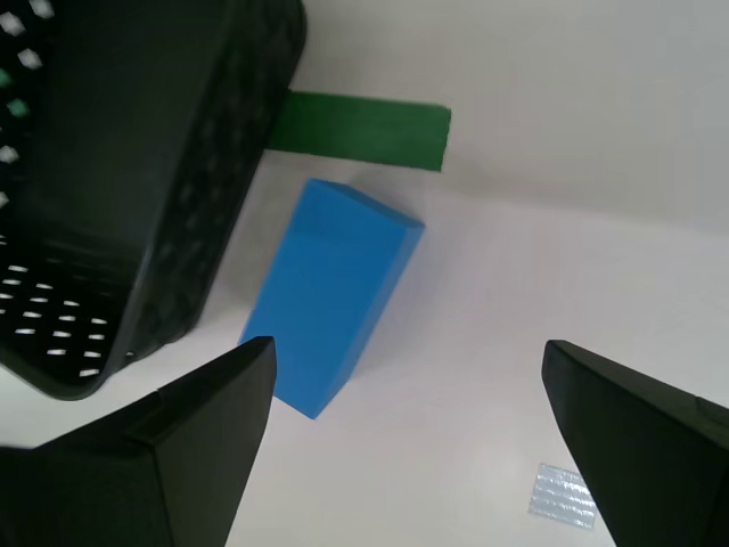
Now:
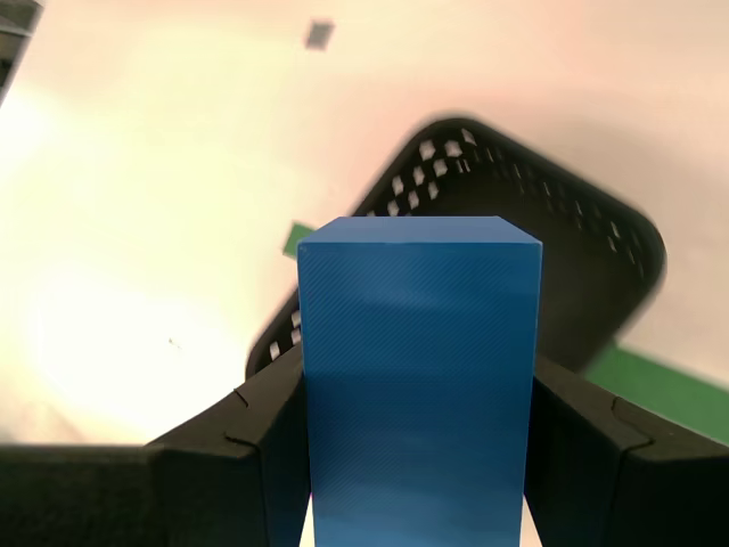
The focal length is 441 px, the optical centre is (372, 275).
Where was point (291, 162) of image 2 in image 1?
out of view
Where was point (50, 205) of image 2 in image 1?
out of view
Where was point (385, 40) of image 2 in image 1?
out of view
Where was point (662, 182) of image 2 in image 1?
out of view
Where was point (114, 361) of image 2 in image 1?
out of view
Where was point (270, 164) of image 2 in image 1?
out of view
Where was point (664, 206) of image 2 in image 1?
out of view
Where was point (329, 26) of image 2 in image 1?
out of view
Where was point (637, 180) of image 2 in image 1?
out of view
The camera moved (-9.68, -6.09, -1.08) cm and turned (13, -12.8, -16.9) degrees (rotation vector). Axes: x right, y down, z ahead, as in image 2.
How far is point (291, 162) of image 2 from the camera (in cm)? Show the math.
Match in image 1: out of view, so can't triangulate
Estimated depth ≈ 35.2 cm
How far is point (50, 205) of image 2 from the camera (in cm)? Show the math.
Match in image 1: out of view, so can't triangulate
Estimated depth ≈ 52.4 cm
